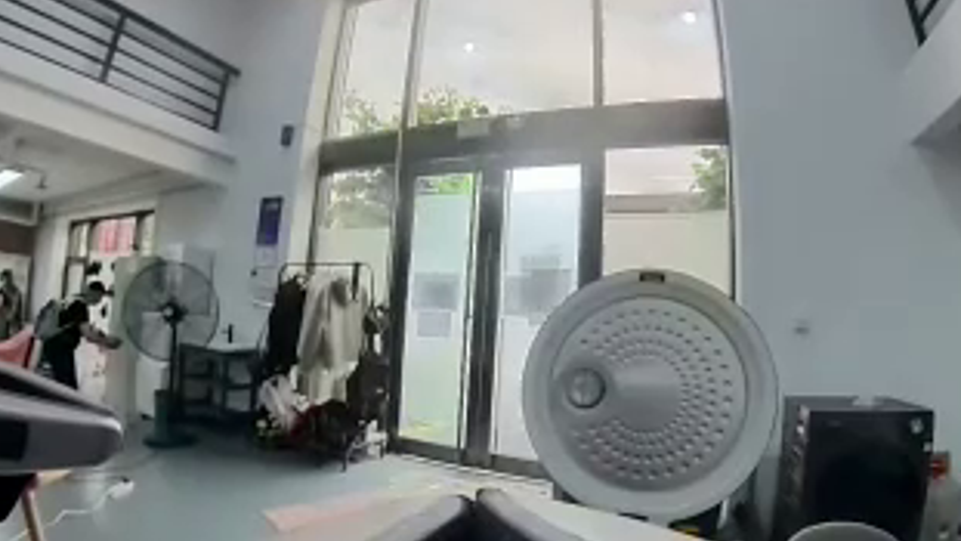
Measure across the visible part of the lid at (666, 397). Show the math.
True size ≈ 29.8 cm
Edges: (525, 365), (772, 421)
Size in pixels = √((772 - 525)² + (421 - 365)²) = 253 px
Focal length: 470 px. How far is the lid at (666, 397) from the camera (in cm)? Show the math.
Distance from the camera = focal length · true size / size in pixels = 470 · 29.8 / 253 = 55.4 cm
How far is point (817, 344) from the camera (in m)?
2.841
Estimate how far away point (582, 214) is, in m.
3.945
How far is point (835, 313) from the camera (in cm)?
281.7
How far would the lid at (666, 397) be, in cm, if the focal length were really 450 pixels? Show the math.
Distance from the camera = focal length · true size / size in pixels = 450 · 29.8 / 253 = 53.0 cm
